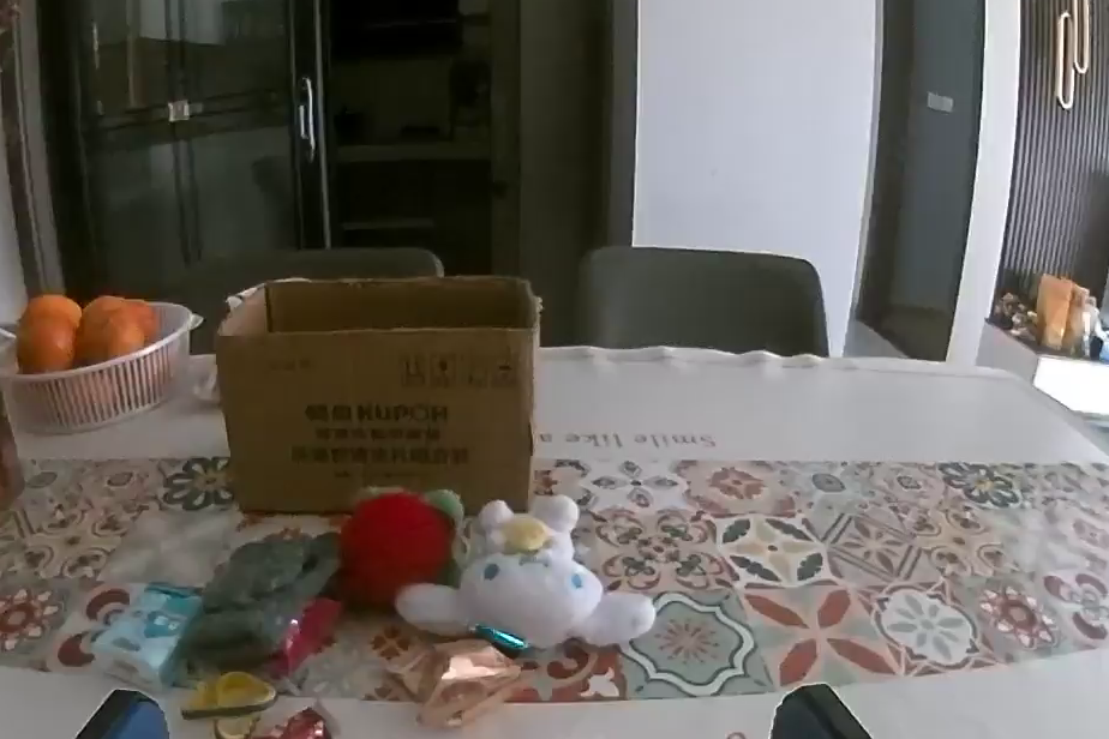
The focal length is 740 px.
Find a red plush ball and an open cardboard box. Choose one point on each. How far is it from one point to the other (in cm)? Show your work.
Red plush ball: pixel (394, 550), depth ≈ 44.4 cm
Open cardboard box: pixel (379, 406), depth ≈ 52.3 cm
Gap across the image ≈ 9.7 cm
Depth gap = 52.3 - 44.4 = 7.9 cm
Straight-line distance = sqrt(gap across the image^2 + depth gap^2) = sqrt(9.7^2 + 7.9^2) = 12.5 cm
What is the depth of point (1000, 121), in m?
2.105
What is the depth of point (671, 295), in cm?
95.1
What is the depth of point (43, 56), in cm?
147.0
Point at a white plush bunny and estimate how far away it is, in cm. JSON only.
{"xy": [529, 598], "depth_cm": 41.5}
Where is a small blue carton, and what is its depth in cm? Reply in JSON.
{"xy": [151, 634], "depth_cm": 41.0}
